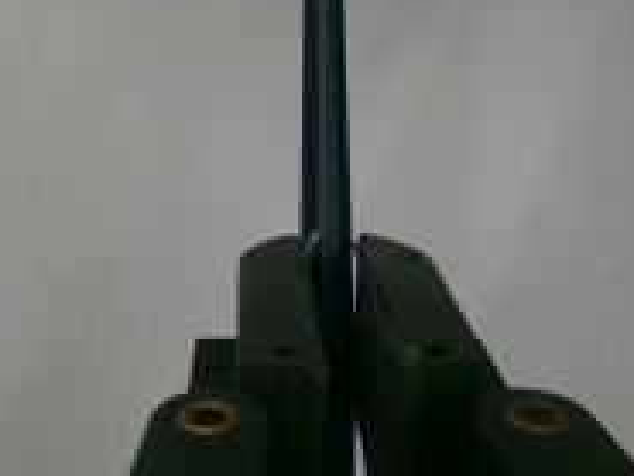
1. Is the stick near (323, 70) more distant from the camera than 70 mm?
yes
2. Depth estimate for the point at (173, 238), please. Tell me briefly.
The z-distance from the camera to the point at (173, 238) is 195 mm.
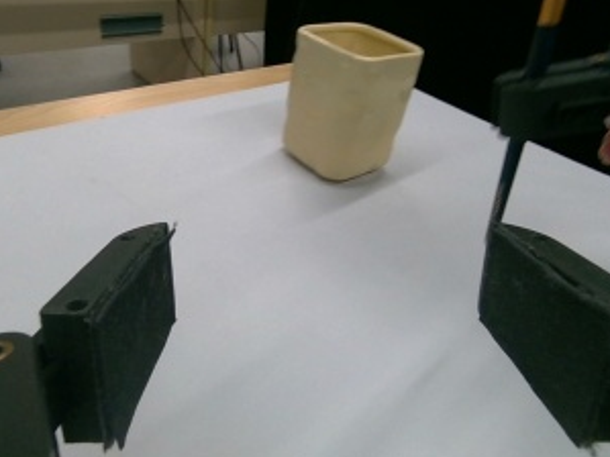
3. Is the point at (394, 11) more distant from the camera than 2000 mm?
no
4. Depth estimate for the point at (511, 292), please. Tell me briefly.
The z-distance from the camera to the point at (511, 292) is 92 mm.
